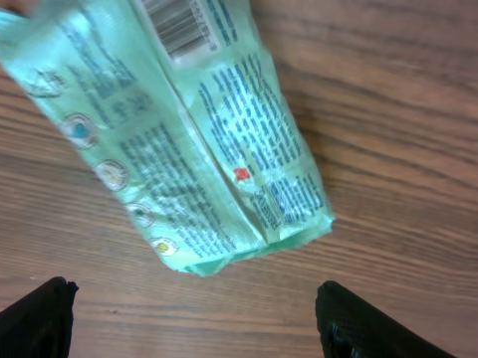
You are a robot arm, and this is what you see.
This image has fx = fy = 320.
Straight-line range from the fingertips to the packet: five centimetres.
